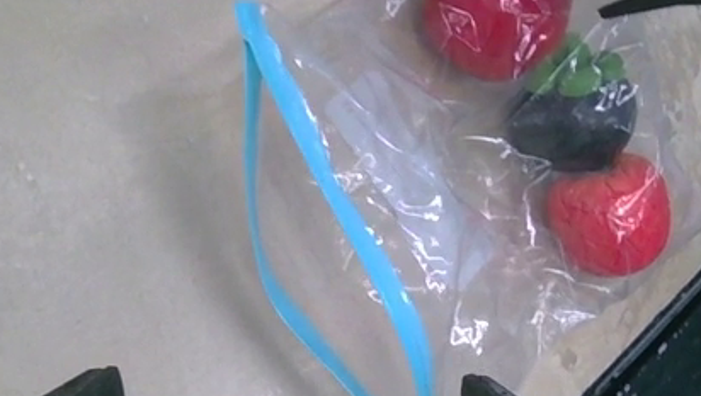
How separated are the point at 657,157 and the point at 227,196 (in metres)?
0.313

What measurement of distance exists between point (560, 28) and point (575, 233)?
111mm

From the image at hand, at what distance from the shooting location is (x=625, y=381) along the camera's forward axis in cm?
45.6

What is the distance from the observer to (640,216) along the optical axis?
39.9 cm

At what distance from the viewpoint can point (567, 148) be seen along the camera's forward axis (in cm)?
40.3

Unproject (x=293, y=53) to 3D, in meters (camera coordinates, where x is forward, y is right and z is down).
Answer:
(0.370, -0.029, -0.071)

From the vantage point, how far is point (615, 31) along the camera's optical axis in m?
0.502

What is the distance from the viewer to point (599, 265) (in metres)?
0.414

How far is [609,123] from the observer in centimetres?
39.3

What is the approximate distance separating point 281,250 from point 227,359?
5.8 centimetres

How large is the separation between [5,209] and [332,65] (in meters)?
0.173

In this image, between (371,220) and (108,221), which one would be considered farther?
(371,220)

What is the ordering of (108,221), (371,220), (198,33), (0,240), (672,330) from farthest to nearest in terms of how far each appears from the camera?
(672,330)
(371,220)
(198,33)
(108,221)
(0,240)

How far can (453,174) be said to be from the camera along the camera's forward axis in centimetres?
40.8

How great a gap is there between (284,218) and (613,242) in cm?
18.2

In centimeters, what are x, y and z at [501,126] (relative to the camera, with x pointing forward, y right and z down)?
(42.3, 8.4, -3.9)

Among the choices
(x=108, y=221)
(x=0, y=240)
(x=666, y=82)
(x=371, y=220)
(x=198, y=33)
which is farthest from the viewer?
(x=666, y=82)

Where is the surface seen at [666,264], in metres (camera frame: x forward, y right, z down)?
(0.494, 0.211, 0.045)

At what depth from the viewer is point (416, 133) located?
0.399 meters

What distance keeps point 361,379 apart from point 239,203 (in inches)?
4.19

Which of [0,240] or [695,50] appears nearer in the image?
[0,240]

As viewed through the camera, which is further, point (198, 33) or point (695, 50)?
point (695, 50)

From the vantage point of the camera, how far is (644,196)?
401mm
